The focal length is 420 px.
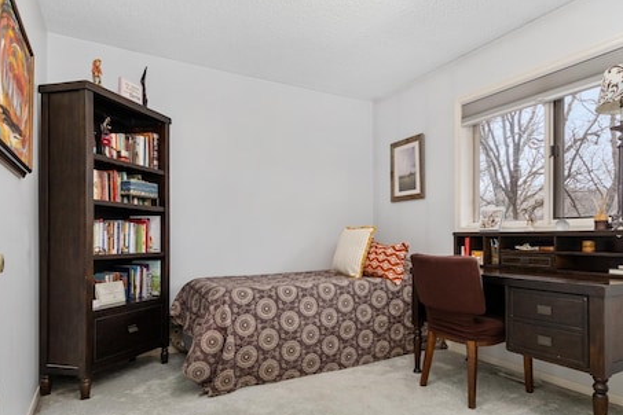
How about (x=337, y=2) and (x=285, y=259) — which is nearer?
(x=337, y=2)

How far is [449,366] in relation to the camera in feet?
9.68

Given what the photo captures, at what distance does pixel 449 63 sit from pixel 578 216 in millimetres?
1667

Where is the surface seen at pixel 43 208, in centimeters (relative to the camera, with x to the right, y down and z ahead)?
(-155, 1, 261)

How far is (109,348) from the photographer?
271 centimetres

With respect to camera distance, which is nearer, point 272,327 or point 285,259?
point 272,327

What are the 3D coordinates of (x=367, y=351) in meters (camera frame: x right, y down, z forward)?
(0.43, 1.07, 3.04)

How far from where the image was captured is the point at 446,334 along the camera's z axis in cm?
242

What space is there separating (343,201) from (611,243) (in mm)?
2568

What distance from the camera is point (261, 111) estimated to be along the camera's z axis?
4.01m

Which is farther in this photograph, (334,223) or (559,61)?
(334,223)

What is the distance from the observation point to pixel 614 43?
2279 mm

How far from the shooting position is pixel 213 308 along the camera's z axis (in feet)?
8.65

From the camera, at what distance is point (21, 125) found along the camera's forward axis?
78.1 inches

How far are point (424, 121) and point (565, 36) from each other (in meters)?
1.39

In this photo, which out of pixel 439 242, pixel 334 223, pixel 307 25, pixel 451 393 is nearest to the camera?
pixel 451 393

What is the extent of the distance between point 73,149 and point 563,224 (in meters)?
2.95

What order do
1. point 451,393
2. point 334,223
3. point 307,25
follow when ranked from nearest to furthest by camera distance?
point 451,393 < point 307,25 < point 334,223

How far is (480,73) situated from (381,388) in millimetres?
2429

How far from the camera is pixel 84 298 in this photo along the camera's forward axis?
2560mm

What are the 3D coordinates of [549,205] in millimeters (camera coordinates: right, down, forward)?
(1628, -13, 2730)

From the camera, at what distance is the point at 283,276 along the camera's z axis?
3.58m

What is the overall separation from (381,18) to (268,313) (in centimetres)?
209
